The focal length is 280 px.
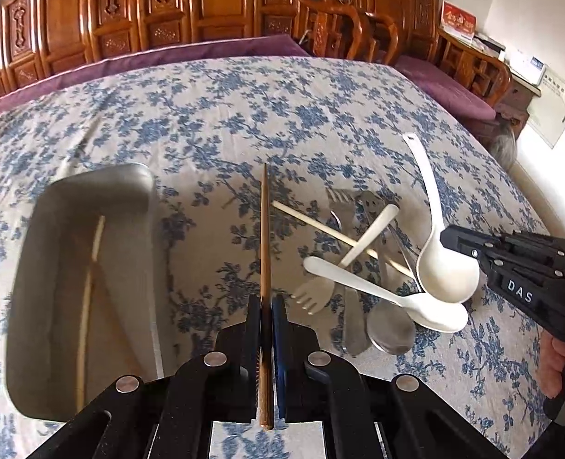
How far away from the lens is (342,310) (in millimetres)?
221

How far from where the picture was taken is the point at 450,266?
211 mm

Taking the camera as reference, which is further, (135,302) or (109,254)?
(109,254)

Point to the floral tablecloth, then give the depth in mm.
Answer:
[221,113], 380 mm

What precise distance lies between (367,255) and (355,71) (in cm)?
50.1

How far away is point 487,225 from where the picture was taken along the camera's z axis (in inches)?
12.10

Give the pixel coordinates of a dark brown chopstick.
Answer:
[265,242]

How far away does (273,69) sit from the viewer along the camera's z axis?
0.508 m

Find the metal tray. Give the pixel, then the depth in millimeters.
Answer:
(37, 251), 174 millimeters

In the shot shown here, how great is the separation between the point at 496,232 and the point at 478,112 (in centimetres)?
88.7

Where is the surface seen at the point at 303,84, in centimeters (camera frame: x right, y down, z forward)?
(4.2, -26.7, 47.4)

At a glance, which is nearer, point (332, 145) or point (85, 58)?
point (332, 145)

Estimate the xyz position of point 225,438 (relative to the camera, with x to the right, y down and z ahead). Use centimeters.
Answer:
(-3.7, 14.1, 15.0)

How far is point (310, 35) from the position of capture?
0.926 metres

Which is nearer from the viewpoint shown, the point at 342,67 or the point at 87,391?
the point at 87,391

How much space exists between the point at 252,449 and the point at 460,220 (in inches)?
12.97

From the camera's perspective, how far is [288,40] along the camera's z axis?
979mm

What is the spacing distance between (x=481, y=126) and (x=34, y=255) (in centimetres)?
138.1

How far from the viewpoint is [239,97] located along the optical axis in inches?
16.48

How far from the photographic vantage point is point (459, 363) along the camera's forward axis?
7.69 inches
